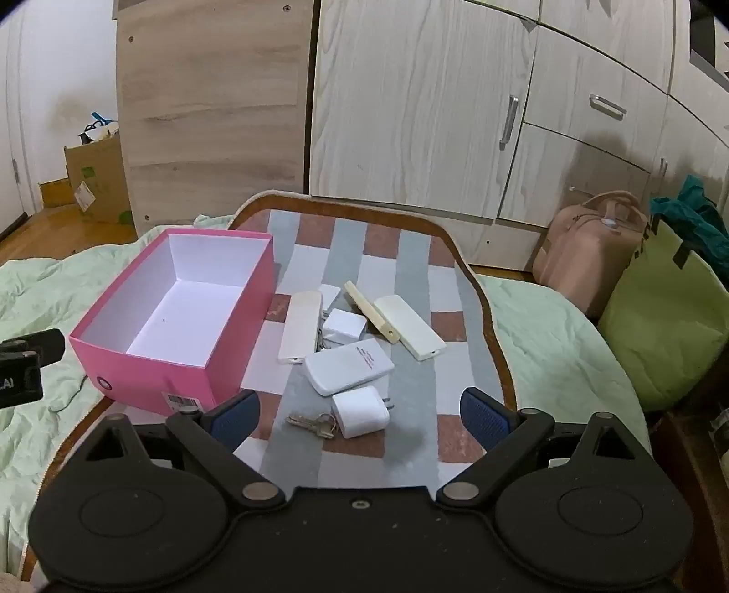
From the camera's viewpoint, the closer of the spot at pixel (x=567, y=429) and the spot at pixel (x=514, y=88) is the spot at pixel (x=567, y=429).
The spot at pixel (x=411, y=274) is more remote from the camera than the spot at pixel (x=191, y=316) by 0.135 m.
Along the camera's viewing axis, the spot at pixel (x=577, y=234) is 0.519 m out.
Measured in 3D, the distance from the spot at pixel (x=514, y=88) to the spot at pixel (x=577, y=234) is 0.291 m.
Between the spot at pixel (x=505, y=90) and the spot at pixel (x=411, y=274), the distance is 0.399 m.
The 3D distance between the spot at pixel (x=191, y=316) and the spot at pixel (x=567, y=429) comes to 0.535 m.
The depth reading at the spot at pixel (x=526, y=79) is 0.443 m.
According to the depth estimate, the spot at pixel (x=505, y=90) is 0.463 m from the camera.
